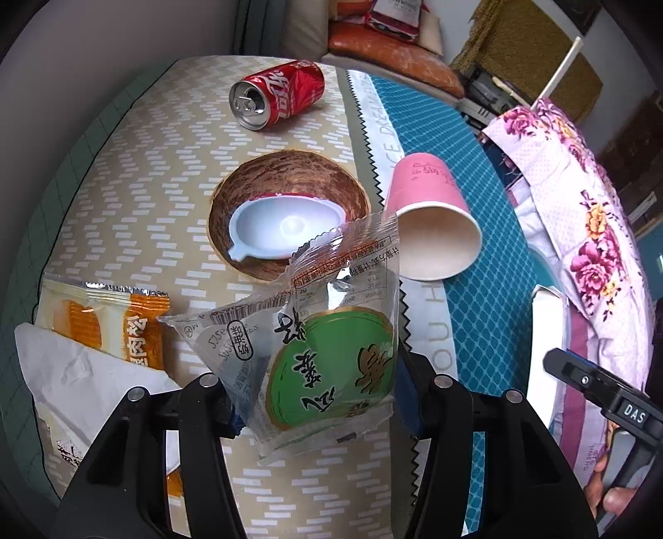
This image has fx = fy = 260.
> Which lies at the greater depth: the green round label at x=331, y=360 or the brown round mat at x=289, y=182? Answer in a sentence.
Looking at the green round label at x=331, y=360 and the brown round mat at x=289, y=182, the one further back is the brown round mat.
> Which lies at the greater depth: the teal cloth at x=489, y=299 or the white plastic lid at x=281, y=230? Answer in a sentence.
Looking at the teal cloth at x=489, y=299 and the white plastic lid at x=281, y=230, the one further back is the teal cloth.
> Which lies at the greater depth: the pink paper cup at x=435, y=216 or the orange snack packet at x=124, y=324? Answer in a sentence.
Looking at the pink paper cup at x=435, y=216 and the orange snack packet at x=124, y=324, the one further back is the pink paper cup.
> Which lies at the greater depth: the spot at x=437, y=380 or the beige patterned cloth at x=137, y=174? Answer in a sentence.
Looking at the spot at x=437, y=380 and the beige patterned cloth at x=137, y=174, the one further back is the beige patterned cloth at x=137, y=174.
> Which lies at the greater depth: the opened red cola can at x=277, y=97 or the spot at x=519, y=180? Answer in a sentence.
Looking at the opened red cola can at x=277, y=97 and the spot at x=519, y=180, the one further back is the spot at x=519, y=180.
